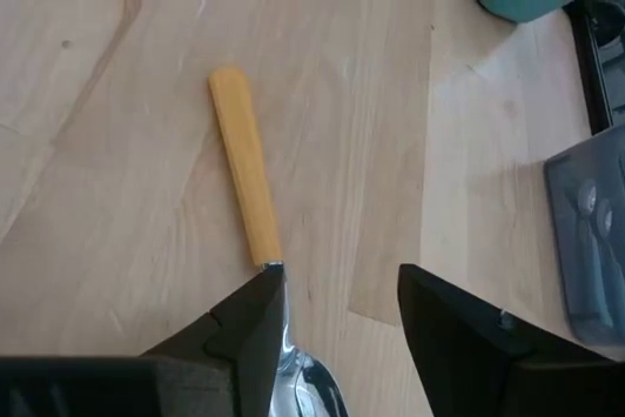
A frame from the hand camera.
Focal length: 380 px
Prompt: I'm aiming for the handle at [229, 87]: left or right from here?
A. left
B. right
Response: A. left

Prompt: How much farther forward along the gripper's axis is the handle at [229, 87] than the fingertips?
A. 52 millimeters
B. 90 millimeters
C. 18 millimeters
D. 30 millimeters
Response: B. 90 millimeters

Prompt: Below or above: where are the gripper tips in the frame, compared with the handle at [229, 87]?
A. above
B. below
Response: B. below

